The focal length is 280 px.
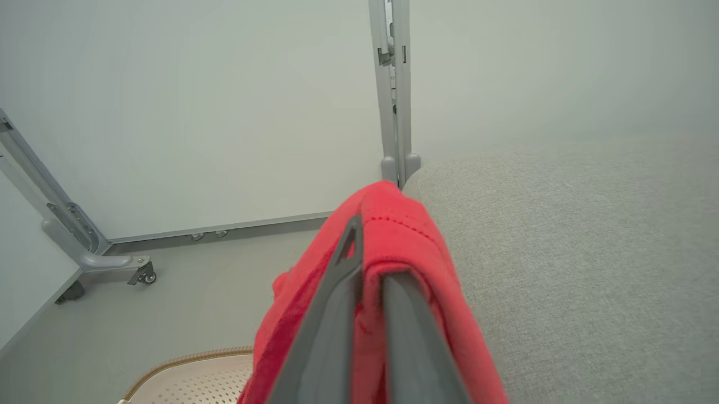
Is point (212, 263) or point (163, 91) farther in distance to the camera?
point (212, 263)

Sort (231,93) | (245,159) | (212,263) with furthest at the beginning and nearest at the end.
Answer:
(212,263)
(245,159)
(231,93)

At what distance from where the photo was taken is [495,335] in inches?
9.11

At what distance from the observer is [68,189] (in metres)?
0.813

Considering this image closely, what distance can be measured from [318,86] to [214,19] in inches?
10.24

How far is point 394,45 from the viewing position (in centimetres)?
62.5

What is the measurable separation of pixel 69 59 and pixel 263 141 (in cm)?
48.9

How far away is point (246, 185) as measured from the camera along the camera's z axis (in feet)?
2.703

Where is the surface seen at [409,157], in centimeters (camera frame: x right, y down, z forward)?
(13.7, -18.6, 77.6)

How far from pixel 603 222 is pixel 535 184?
0.313ft

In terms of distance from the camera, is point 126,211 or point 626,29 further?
point 126,211

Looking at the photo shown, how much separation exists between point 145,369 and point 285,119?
2.301 feet

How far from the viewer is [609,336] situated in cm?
19.7

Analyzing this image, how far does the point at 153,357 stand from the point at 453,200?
785 mm

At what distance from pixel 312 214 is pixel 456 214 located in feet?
1.984

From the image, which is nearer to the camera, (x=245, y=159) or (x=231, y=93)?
(x=231, y=93)

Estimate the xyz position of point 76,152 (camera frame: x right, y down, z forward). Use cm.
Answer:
(-82.1, -20.1, 74.5)

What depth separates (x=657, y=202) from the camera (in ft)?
0.947

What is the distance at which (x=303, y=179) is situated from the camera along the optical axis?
0.818 metres

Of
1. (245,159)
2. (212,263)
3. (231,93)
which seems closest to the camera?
(231,93)

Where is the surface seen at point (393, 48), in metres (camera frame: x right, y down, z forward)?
(0.076, -0.406, 0.630)

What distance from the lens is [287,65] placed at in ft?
2.104

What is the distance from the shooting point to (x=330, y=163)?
2.592ft
